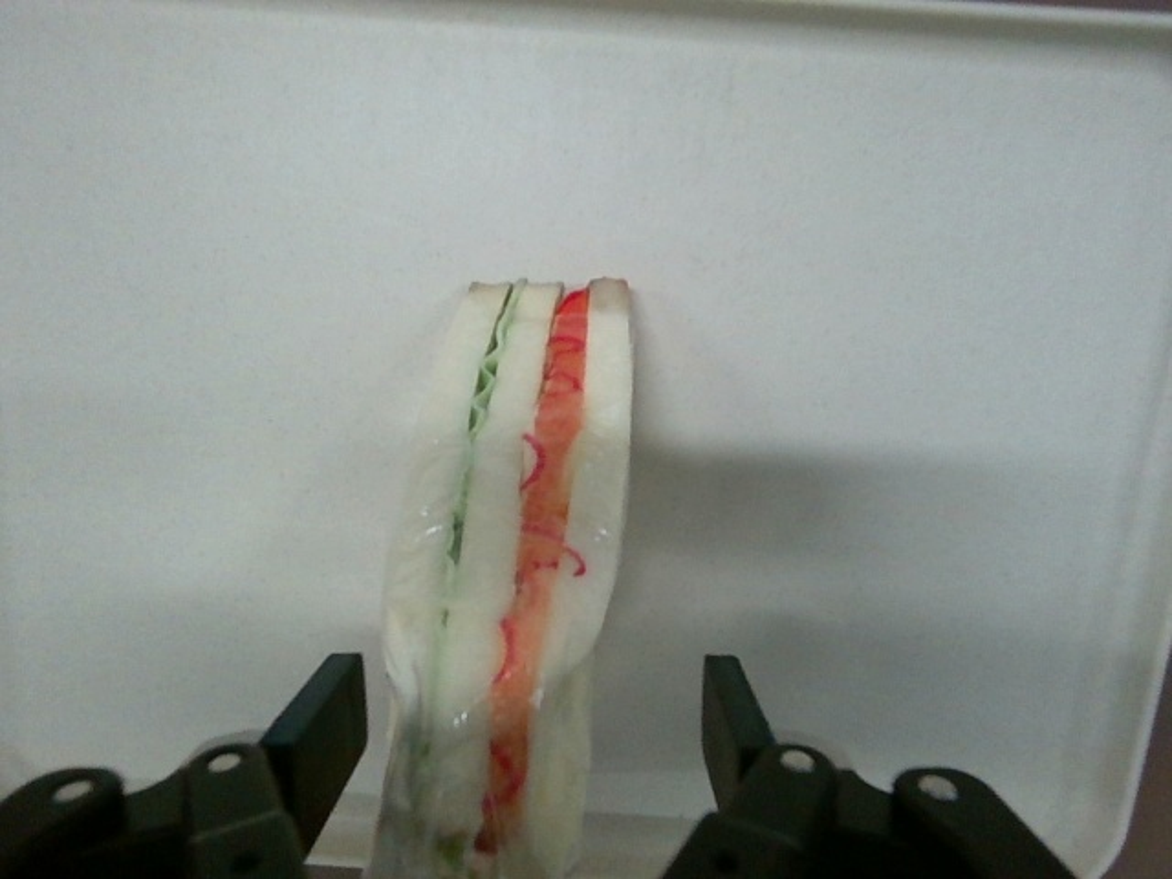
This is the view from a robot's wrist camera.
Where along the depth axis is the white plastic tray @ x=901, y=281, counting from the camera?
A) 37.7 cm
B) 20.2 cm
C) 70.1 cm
B)
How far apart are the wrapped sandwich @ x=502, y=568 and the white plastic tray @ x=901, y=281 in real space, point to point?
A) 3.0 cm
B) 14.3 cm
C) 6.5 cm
B)
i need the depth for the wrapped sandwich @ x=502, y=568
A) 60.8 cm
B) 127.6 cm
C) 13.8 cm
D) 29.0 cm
C)
